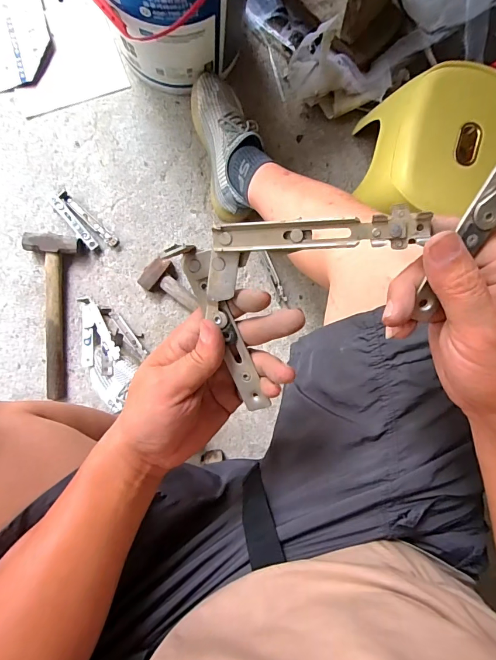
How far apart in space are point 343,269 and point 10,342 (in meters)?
0.707

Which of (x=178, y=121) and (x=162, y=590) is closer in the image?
(x=162, y=590)

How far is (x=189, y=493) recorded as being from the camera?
1.407ft

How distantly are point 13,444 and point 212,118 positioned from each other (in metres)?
0.656

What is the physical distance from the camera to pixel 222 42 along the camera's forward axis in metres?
0.698

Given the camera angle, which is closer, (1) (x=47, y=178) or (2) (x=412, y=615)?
(2) (x=412, y=615)

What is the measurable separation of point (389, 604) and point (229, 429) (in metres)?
0.564

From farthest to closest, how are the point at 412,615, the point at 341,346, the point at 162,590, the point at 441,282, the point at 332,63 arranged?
the point at 332,63 > the point at 341,346 > the point at 162,590 > the point at 412,615 > the point at 441,282

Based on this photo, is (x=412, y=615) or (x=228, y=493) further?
(x=228, y=493)

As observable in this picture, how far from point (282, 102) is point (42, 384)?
0.807 m

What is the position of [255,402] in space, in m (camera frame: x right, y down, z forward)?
(0.006, 0.059, 0.299)

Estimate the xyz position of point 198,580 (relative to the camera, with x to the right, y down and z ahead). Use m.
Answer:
(-0.048, 0.243, 0.357)

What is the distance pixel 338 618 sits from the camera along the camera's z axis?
0.905ft

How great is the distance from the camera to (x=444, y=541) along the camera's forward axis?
1.259 ft

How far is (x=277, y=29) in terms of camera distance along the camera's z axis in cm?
81.8

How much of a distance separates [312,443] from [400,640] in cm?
19.2

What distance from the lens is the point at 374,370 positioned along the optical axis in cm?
39.8

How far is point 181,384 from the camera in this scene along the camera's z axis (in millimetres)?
268

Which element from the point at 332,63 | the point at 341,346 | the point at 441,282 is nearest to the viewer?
the point at 441,282

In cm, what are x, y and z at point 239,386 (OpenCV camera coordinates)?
(-0.7, 4.5, 29.8)

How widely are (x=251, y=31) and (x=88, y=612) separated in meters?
1.028

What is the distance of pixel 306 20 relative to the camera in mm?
800

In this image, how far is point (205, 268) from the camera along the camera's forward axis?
0.272 metres
